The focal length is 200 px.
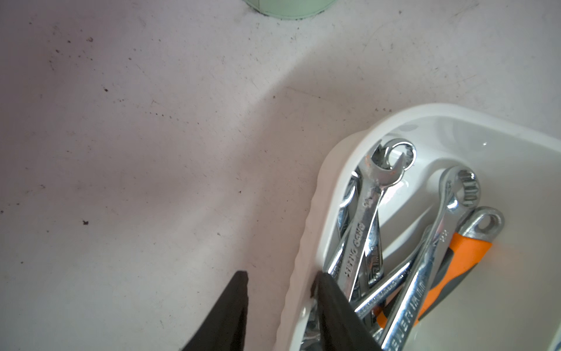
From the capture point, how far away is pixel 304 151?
0.148 metres

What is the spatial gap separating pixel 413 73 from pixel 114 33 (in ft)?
0.686

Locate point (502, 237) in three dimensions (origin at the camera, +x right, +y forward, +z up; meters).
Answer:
(0.172, 0.151, -0.047)

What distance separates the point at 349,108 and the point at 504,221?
143mm

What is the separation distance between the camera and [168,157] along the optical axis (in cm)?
14.1

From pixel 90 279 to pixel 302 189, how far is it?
0.175 m

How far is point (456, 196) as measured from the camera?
0.494 feet

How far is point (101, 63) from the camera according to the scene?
0.128 metres

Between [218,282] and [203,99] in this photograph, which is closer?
[203,99]

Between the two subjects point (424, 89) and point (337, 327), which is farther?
point (424, 89)

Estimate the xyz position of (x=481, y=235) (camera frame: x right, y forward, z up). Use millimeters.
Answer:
(154, 150, -45)

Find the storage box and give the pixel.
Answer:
[309,224]

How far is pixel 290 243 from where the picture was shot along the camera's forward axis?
15.9cm

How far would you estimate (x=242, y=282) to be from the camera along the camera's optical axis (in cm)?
8.6

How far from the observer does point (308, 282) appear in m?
0.095

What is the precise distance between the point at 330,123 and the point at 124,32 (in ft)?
0.488

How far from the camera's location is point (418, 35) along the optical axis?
144 mm

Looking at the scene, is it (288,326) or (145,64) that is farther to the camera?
(145,64)
